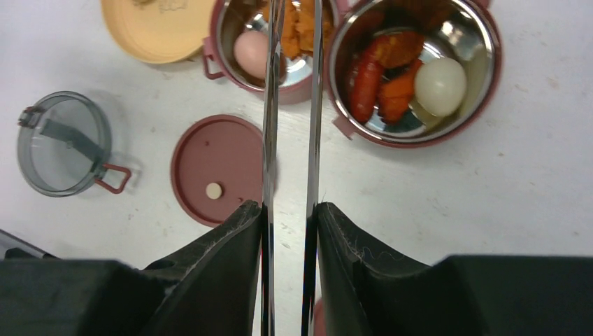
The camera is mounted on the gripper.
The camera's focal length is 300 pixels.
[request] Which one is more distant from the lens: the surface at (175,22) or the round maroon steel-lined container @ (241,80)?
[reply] the surface at (175,22)
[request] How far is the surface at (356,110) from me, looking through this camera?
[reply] 32.5 cm
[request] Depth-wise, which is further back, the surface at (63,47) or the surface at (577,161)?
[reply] the surface at (63,47)
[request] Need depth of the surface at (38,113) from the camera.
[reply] 42.9 cm
